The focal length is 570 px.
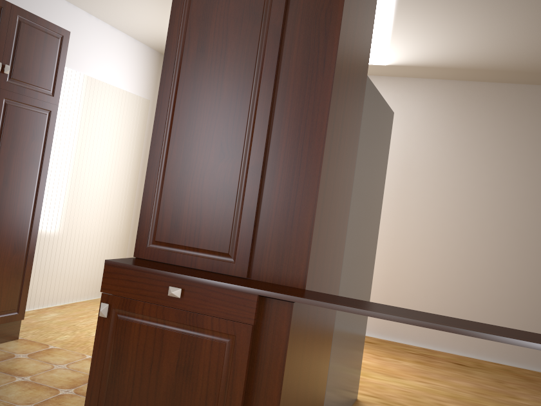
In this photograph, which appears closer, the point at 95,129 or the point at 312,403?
the point at 312,403

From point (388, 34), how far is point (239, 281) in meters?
2.74

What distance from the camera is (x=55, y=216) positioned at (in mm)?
4714

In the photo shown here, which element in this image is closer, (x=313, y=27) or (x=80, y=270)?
(x=313, y=27)

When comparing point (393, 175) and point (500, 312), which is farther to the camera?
point (393, 175)

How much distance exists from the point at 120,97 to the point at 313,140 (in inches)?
142

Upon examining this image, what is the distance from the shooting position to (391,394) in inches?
145

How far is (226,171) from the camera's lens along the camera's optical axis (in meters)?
2.21

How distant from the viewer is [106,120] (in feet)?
16.9

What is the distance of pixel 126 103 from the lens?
538 cm

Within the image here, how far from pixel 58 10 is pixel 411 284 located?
3.79 metres

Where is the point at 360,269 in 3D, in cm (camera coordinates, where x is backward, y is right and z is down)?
(-309, 49, 36)

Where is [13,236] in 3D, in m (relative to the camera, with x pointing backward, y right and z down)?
(-3.56, -1.58, 0.20)

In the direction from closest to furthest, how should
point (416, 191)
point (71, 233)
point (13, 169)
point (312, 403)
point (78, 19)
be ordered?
point (312, 403), point (13, 169), point (78, 19), point (71, 233), point (416, 191)

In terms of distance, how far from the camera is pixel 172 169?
7.52 ft

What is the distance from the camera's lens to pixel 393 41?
14.1 feet

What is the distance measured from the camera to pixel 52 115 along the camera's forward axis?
12.2ft

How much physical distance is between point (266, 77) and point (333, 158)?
42cm

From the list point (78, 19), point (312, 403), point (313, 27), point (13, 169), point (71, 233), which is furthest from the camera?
point (71, 233)

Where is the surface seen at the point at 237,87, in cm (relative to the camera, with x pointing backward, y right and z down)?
(-221, -13, -45)

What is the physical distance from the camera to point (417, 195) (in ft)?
17.2

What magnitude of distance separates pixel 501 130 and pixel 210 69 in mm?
3597

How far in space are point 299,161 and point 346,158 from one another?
39 centimetres
